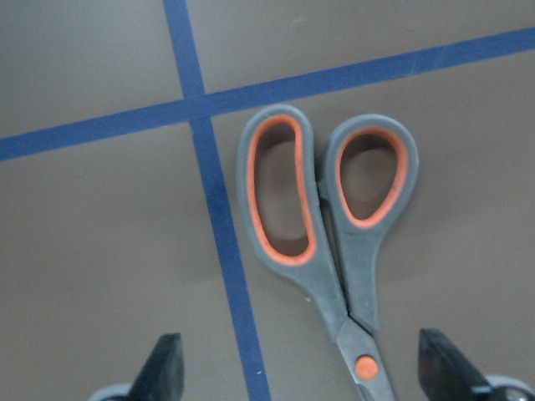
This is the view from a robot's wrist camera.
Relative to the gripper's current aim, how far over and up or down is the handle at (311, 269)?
right: 0.2 inches and up: 1.1 inches
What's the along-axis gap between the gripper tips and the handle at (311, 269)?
0.3 inches
